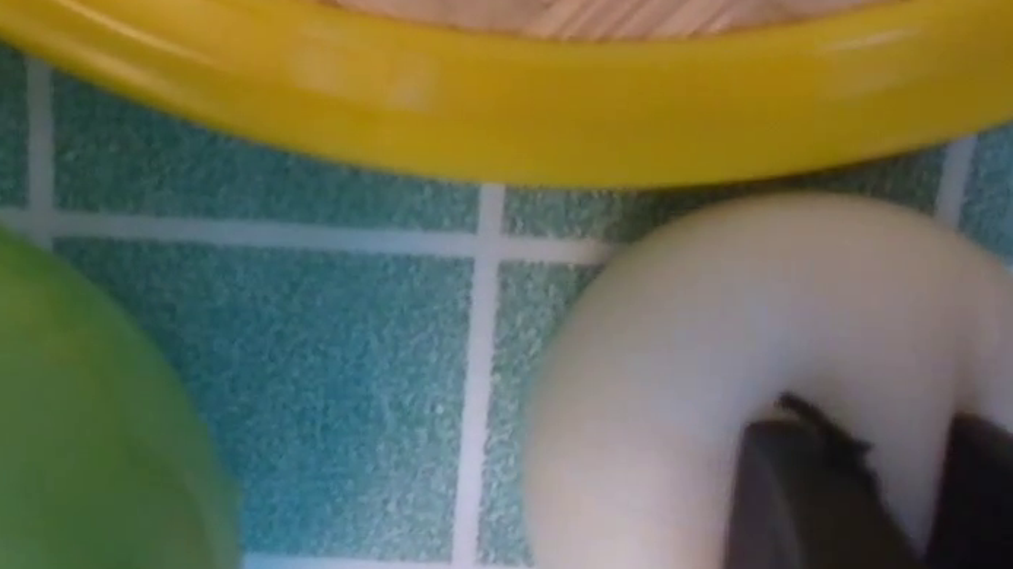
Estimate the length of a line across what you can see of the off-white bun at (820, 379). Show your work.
Physical span: about 5.1 cm
Opposite edges: (540, 567), (999, 261)
Span in the image = sqrt((999 - 540)^2 + (567 - 261)^2) = 552 px
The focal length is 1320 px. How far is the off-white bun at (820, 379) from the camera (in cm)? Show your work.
Depth = focal length * physical span / span in the image = 1320 * 5.1 / 552 = 12.2 cm
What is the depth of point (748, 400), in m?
0.113
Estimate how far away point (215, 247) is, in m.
0.142
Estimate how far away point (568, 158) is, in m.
0.122
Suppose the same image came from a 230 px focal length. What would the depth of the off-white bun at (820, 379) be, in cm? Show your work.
Depth = focal length * physical span / span in the image = 230 * 5.1 / 552 = 2.1 cm
